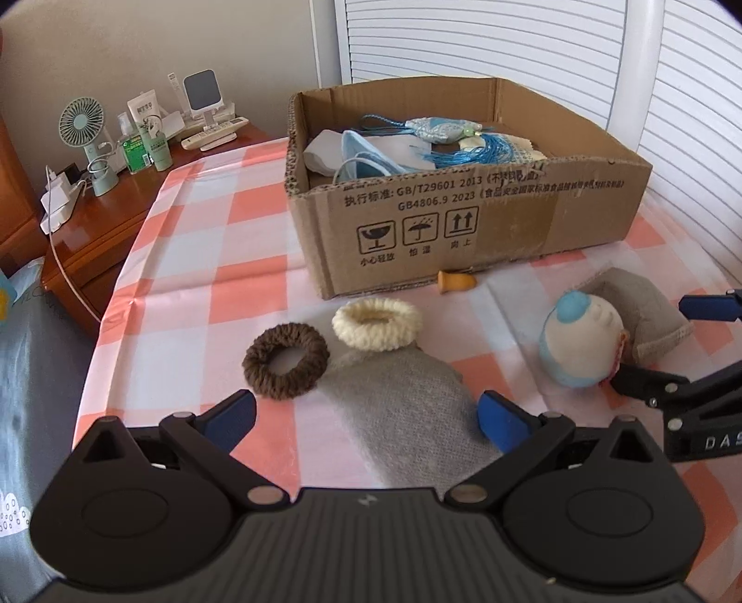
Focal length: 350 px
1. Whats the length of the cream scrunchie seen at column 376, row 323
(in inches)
Around 1.9 in
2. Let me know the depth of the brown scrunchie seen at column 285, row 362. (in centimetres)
Around 18.2 cm
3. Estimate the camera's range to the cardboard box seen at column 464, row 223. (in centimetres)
Around 18.4 cm
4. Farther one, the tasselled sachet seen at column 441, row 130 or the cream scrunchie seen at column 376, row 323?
The tasselled sachet
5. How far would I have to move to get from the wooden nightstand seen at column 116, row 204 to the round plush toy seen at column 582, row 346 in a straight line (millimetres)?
Around 655 mm
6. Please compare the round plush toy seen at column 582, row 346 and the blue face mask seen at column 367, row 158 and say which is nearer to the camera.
The round plush toy
